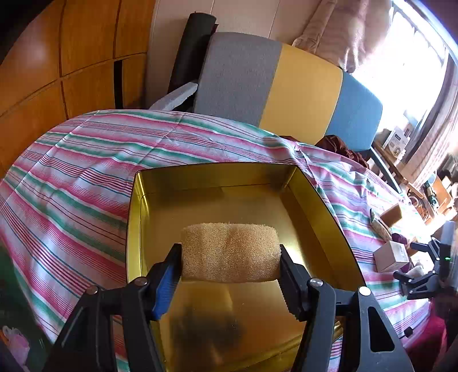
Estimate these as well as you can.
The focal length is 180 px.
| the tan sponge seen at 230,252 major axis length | 0.059 m. |
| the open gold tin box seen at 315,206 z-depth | 0.268 m. |
